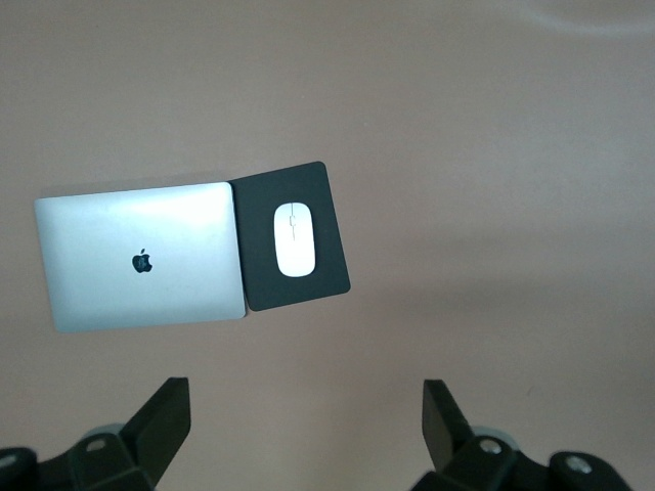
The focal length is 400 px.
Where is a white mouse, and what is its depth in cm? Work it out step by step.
Position in the image: (292, 222)
Edges: (291, 202), (297, 277)
Size in pixels = √((297 − 291)² + (277 − 202)²) = 75 px
True size ≈ 11.4 cm
Distance from the camera = focal length × true size / size in pixels = 400 × 11.4 / 75 = 60.8 cm
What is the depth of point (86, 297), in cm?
61.1
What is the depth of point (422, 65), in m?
0.595
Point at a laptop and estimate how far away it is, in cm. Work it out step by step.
Position in the image: (139, 258)
Edges: (44, 267), (238, 249)
Size in pixels = √((238 − 44)² + (267 − 249)²) = 195 px
True size ≈ 30.2 cm
Distance from the camera = focal length × true size / size in pixels = 400 × 30.2 / 195 = 61.9 cm
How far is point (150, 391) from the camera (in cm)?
64.1
